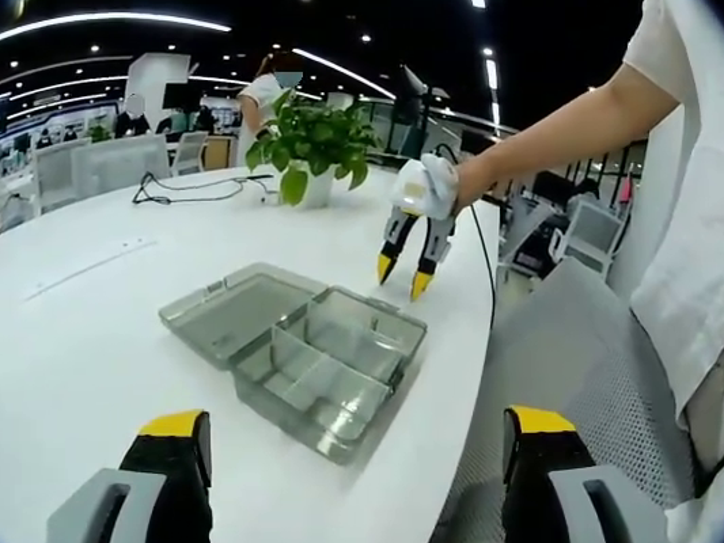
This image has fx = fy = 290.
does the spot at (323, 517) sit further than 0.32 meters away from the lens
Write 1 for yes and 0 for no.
0

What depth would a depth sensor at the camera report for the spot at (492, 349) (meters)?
0.347 meters

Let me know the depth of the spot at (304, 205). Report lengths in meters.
0.725 meters

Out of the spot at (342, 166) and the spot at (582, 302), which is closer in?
the spot at (582, 302)

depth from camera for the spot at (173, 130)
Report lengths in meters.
2.799 meters

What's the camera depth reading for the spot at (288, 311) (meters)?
0.295 meters

